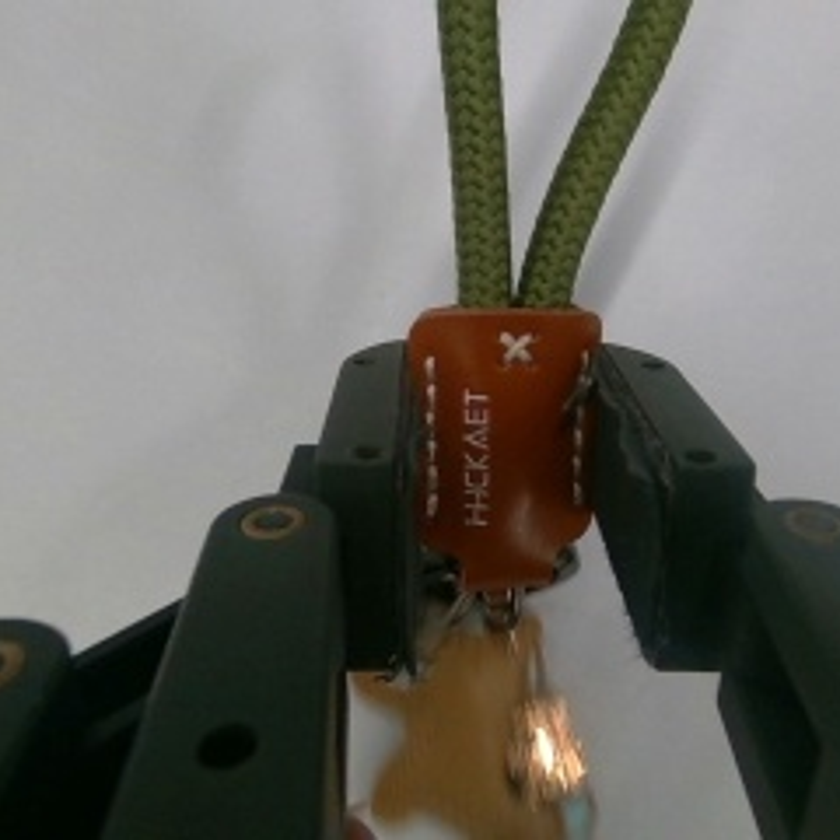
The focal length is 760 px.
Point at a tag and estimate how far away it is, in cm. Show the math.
Location: (498, 358)
Edges: (504, 309), (504, 589)
Apparent size = 589 − 309 = 280 px
Actual size ≈ 3.8 cm
Distance from the camera = focal length × actual size / apparent size = 760 × 3.8 / 280 = 10.3 cm
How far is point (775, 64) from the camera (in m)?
0.144
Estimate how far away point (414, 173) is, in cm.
14.1
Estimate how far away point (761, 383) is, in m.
0.147
